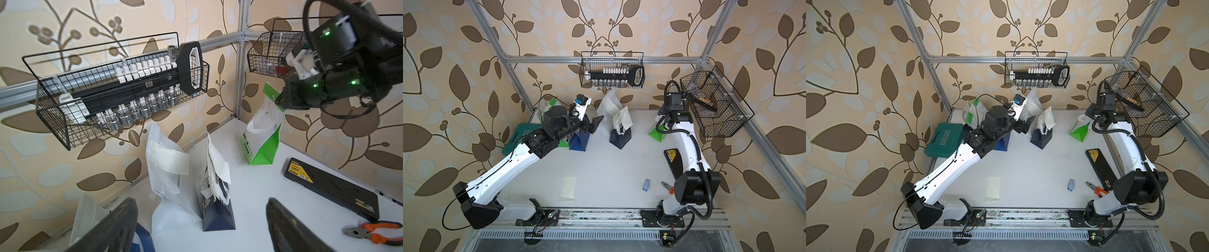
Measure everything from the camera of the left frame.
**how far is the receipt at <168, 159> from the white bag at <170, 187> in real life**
0.088 m.

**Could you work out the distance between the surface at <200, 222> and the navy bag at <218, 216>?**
0.090 m.

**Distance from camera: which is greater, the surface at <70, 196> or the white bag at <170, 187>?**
The surface at <70, 196>.

